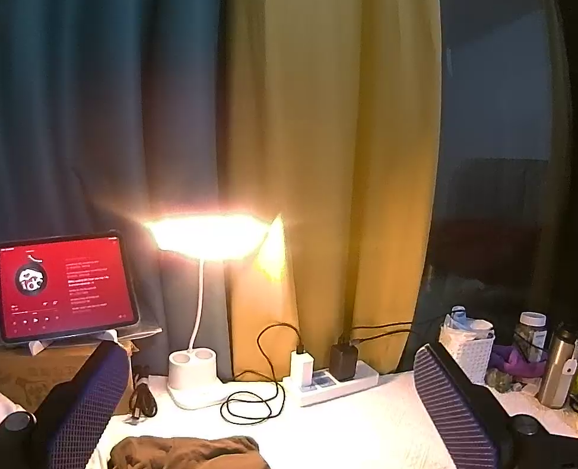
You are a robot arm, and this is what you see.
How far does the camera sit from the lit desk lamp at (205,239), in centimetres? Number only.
54.3
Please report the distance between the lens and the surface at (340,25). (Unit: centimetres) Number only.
55.3
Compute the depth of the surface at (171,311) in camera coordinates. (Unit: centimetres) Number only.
62.5
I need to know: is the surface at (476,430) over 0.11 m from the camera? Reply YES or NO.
NO
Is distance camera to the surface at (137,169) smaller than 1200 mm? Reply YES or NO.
YES
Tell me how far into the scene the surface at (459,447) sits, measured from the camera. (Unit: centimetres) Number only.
7.7
